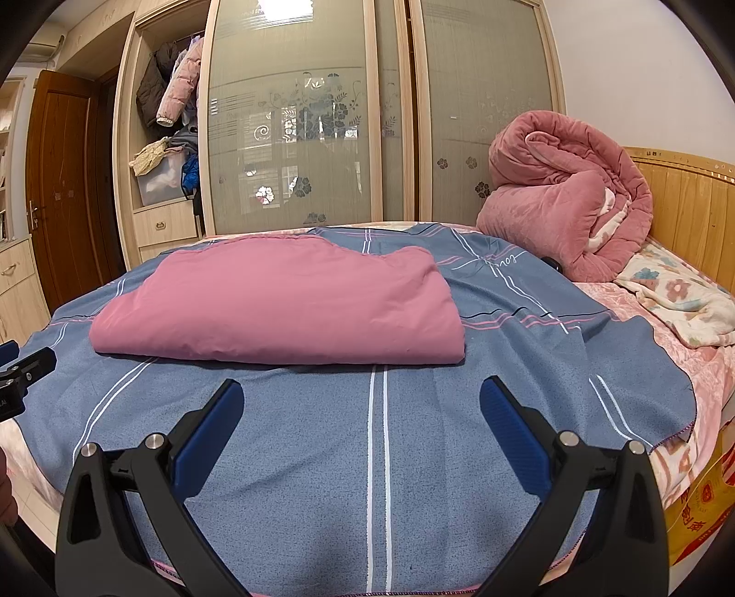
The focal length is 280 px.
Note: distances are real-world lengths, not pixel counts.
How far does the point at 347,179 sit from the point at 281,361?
3.360ft

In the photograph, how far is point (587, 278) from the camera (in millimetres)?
546

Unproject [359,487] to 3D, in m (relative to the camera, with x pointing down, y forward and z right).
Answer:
(0.140, 0.179, -0.003)

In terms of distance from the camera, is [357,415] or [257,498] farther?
[357,415]

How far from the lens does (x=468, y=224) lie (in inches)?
49.23

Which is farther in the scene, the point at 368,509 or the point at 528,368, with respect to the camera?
the point at 528,368

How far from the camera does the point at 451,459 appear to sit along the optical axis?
0.195m

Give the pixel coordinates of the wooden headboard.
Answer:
(689, 207)

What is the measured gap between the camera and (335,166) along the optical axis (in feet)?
3.641

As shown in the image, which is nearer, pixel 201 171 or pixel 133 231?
pixel 201 171

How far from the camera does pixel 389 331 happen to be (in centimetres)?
30.3

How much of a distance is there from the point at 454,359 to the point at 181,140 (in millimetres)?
1513

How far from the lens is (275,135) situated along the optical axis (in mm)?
1028

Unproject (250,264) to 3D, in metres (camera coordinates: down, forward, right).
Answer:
(-0.052, 0.388, -0.165)

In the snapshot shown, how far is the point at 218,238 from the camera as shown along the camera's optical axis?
43.43 inches

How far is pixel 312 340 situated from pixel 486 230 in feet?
2.939

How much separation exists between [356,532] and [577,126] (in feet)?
3.576

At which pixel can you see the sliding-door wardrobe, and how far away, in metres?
[299,115], 1.002 metres

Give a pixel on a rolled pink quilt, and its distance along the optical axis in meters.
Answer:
(570,202), 0.587 meters

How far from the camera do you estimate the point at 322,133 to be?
104.6 centimetres
